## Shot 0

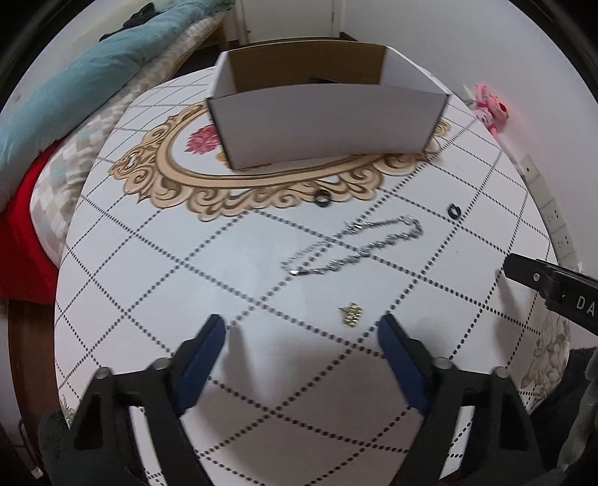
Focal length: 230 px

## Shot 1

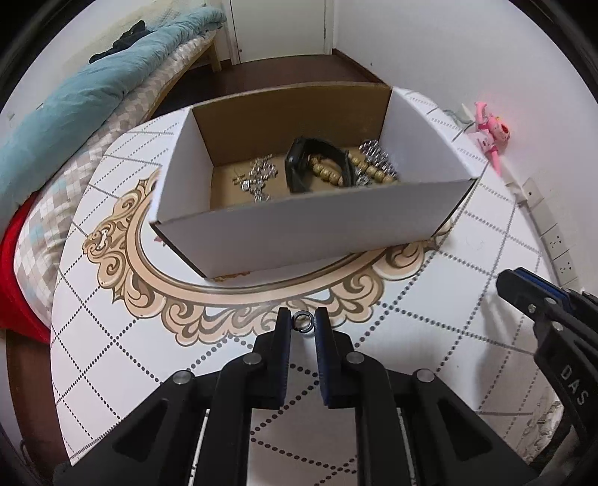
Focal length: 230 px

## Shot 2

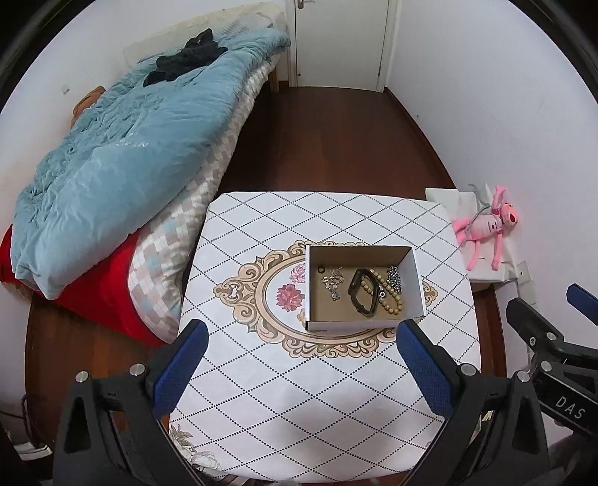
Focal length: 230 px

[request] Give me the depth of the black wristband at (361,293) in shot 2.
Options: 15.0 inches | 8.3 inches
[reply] 15.0 inches
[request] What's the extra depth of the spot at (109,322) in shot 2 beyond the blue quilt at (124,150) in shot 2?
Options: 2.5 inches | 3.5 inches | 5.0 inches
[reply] 3.5 inches
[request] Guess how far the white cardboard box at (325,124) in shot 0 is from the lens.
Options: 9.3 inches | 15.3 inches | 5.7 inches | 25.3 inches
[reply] 5.7 inches
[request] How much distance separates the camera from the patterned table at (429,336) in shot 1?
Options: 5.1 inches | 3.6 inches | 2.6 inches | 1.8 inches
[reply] 5.1 inches
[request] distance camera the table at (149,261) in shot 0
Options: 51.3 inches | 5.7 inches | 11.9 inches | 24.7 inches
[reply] 5.7 inches
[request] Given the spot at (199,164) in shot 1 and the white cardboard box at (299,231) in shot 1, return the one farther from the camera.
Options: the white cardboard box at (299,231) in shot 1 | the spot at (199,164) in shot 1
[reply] the spot at (199,164) in shot 1
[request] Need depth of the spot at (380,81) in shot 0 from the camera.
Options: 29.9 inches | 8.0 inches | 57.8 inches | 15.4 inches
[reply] 8.0 inches
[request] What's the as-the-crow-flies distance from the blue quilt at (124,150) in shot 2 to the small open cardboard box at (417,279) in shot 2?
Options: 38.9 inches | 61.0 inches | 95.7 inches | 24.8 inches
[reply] 24.8 inches
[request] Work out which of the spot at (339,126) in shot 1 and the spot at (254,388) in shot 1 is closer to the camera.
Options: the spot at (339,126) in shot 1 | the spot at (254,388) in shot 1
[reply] the spot at (254,388) in shot 1
